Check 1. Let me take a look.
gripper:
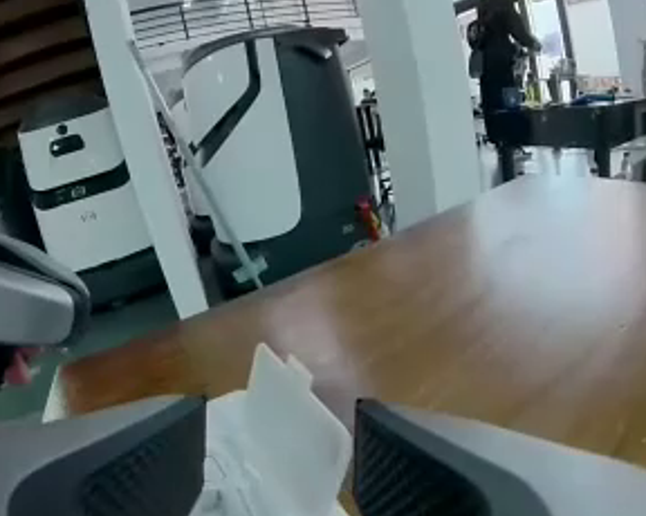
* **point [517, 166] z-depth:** 5 feet
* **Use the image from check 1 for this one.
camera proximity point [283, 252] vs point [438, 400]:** point [438, 400]
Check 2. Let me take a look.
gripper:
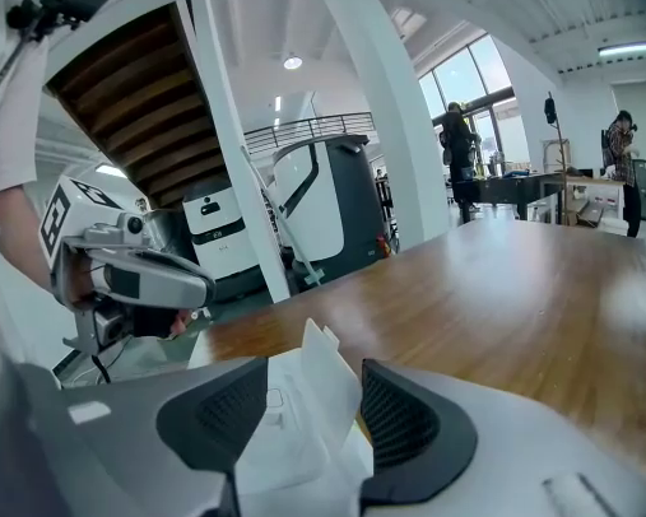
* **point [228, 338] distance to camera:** 1 foot
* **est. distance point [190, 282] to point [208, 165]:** 9 feet
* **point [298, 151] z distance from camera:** 4 feet
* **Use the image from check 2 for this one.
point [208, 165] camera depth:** 7 feet
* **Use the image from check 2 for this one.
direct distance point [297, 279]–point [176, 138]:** 6 feet
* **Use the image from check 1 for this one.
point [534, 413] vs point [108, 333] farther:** point [108, 333]
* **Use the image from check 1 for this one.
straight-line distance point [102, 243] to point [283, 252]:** 3 feet
